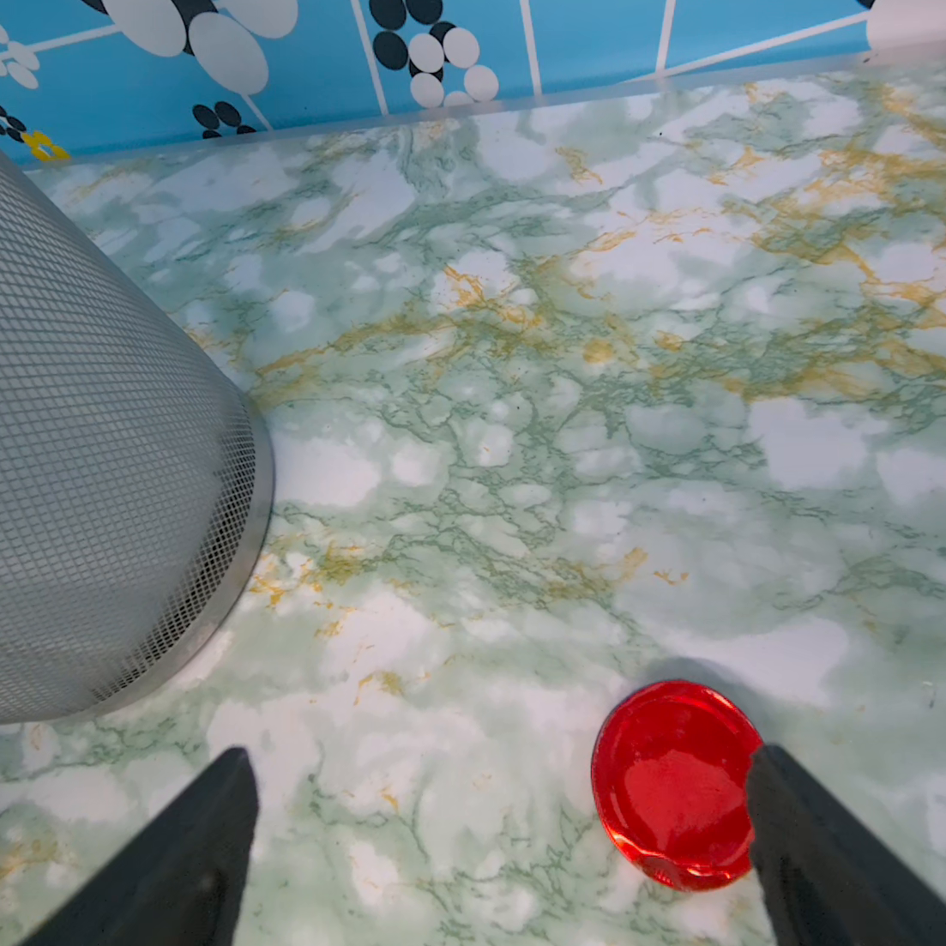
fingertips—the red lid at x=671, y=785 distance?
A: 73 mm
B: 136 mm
B
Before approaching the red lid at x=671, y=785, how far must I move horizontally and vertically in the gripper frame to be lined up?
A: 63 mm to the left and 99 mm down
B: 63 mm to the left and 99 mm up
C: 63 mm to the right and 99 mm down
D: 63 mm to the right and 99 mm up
C
